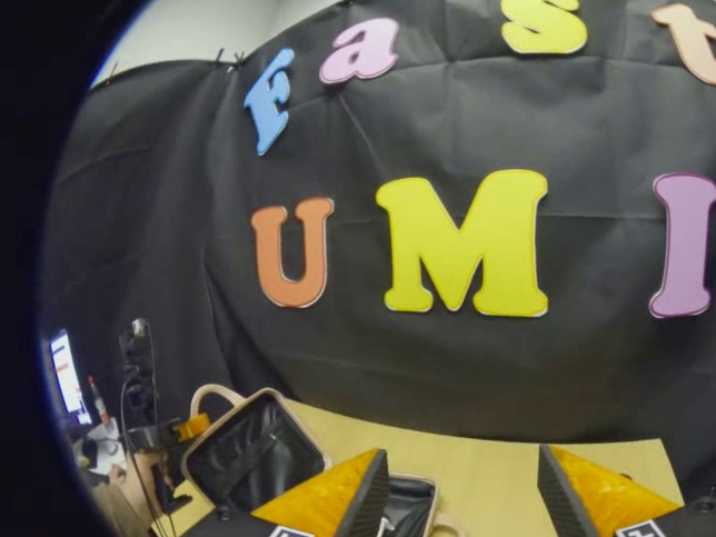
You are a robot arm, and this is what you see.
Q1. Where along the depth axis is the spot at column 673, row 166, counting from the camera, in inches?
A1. 18.8 in

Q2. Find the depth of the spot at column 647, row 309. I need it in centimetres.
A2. 53.4 cm

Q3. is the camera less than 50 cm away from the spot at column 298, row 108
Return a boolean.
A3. false

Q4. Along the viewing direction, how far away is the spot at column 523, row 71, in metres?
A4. 0.612 m

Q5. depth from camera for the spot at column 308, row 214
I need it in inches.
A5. 38.0 in

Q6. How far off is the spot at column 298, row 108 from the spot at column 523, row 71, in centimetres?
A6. 61.5 cm

